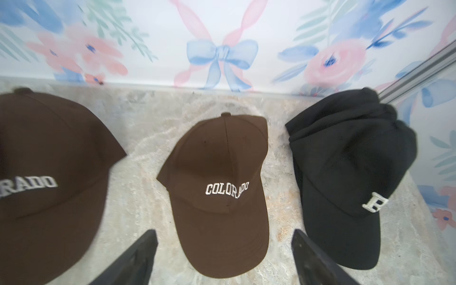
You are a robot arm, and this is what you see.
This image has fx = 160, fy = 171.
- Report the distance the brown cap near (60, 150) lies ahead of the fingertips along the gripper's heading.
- Approximately 12 centimetres
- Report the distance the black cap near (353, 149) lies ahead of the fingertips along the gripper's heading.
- Approximately 18 centimetres
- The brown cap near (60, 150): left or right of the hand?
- Left
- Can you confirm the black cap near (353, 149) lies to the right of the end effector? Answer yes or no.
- Yes
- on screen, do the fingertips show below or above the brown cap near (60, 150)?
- Below
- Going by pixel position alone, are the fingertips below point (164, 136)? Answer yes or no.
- Yes
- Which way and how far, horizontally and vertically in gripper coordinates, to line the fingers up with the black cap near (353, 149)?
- 22 centimetres right, then 4 centimetres down
